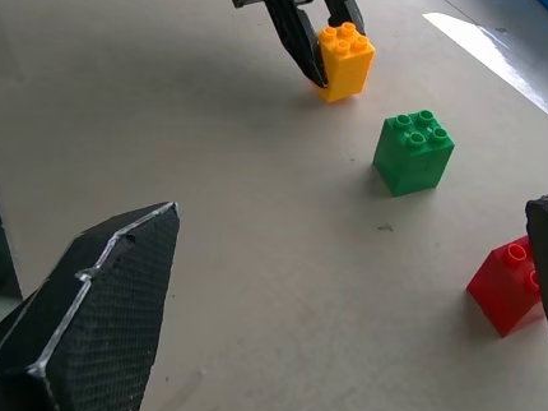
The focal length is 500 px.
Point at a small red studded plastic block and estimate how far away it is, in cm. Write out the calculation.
Pixel: (504, 285)
Edges: (492, 252), (527, 323)
Size in pixels = sqrt((527 - 492)^2 + (323 - 252)^2) = 79 px
Actual size ≈ 3.6 cm
Depth = focal length * actual size / size in pixels = 500 * 3.6 / 79 = 22.8 cm
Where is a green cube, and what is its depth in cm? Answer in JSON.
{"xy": [416, 147], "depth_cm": 27.6}
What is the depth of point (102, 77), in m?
0.339
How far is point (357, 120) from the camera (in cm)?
33.7
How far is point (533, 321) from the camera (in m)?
0.246
